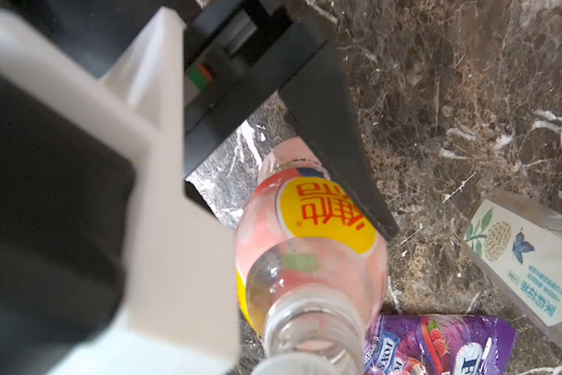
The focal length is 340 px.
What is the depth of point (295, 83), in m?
0.100
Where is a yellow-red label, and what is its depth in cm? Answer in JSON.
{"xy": [316, 208], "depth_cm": 13.1}
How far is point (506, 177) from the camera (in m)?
0.289
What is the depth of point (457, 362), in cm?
31.0
